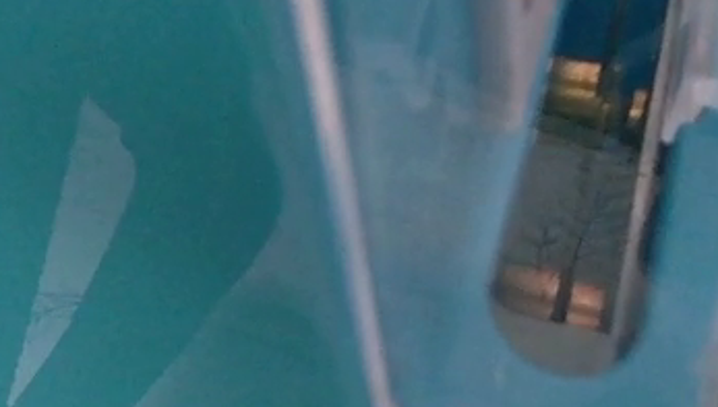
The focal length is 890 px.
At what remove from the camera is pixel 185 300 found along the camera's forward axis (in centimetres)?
5.0

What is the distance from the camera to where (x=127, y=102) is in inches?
1.68

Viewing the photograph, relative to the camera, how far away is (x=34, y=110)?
0.045 meters

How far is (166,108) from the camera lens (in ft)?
0.138

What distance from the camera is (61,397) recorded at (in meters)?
0.061

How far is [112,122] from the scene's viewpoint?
0.044m

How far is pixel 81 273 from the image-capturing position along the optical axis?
5.1 centimetres
